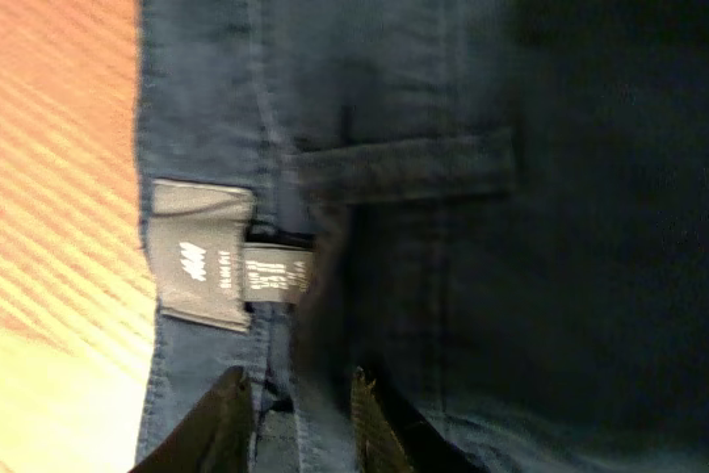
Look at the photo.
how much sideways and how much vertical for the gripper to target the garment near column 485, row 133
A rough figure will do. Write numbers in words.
five centimetres right, five centimetres up
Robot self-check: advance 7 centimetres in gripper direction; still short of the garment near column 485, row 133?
no
